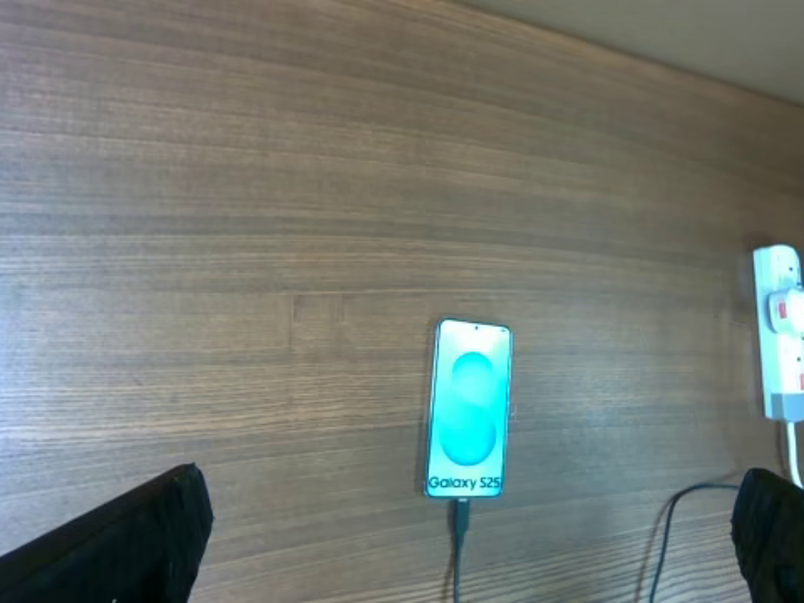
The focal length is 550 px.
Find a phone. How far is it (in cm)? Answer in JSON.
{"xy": [473, 344], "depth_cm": 46.2}
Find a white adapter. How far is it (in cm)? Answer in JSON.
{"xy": [793, 317], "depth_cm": 59.4}
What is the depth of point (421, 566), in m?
0.427
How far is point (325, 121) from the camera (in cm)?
43.8
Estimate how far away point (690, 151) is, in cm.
62.5
